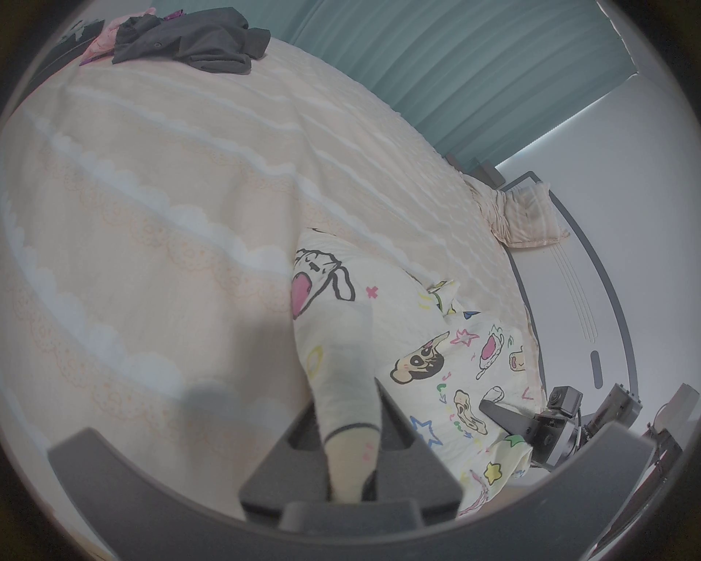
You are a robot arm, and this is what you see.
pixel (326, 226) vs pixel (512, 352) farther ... Pixel (512, 352)
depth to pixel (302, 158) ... 158 millimetres
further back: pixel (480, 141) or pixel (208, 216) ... Pixel (480, 141)
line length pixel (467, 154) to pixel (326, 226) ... 1768 millimetres
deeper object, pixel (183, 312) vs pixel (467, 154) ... Pixel (467, 154)
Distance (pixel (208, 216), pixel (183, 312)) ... 57 millimetres
